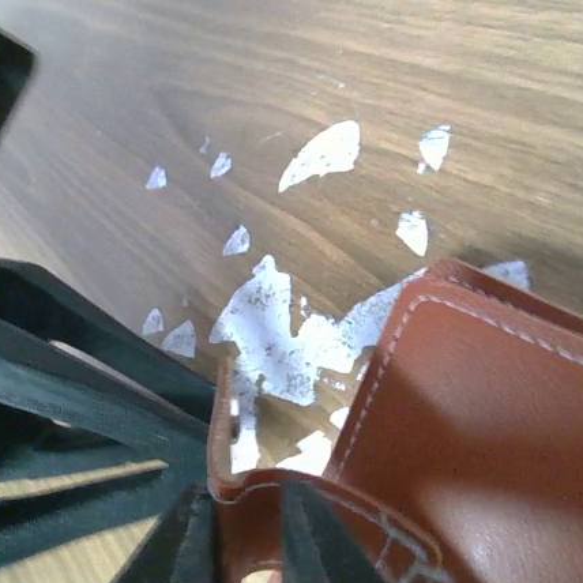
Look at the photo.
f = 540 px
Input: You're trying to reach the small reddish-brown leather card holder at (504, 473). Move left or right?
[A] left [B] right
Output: B
